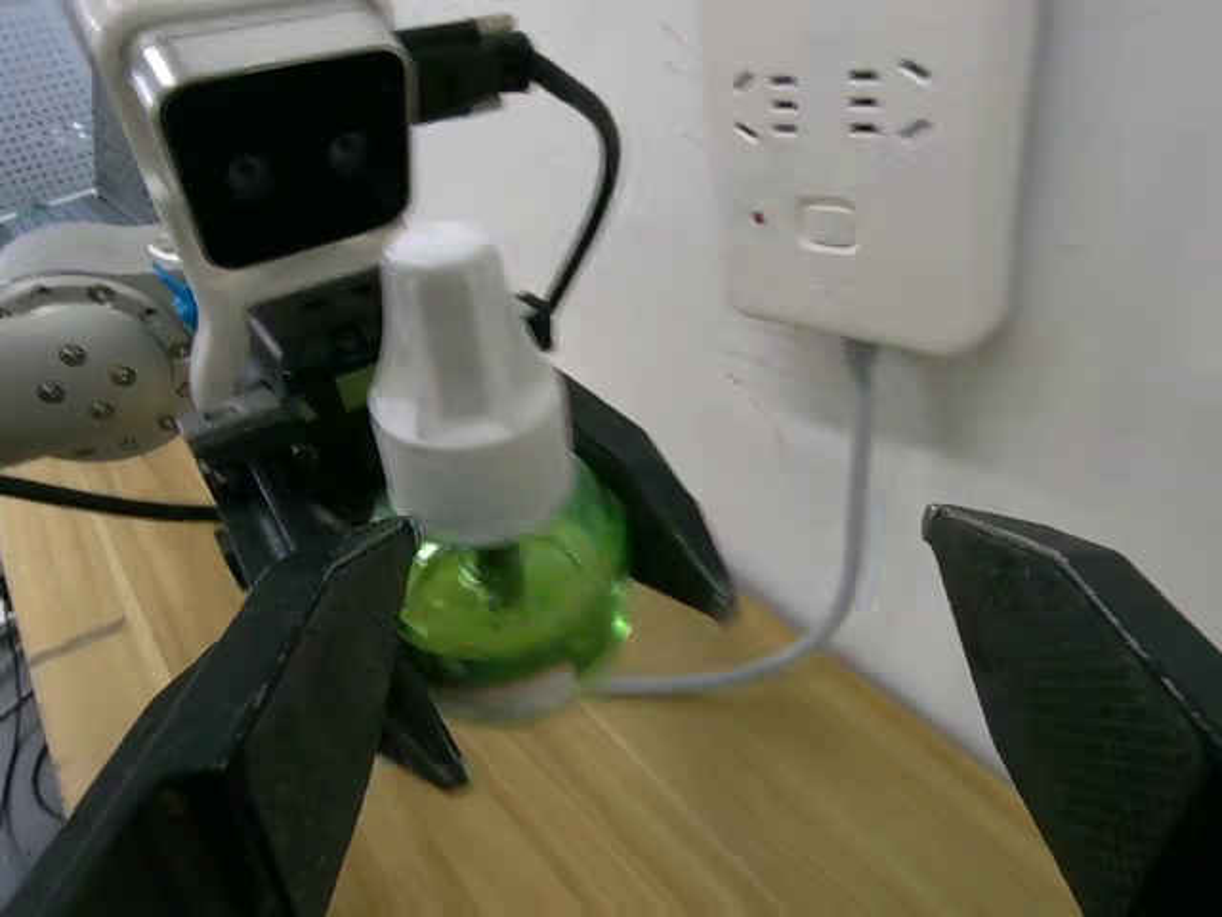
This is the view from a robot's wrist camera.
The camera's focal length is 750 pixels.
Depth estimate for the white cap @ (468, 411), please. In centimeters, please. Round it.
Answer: 10 cm
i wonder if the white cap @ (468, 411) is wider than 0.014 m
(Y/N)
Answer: Y
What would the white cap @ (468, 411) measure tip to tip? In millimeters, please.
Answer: 47 mm
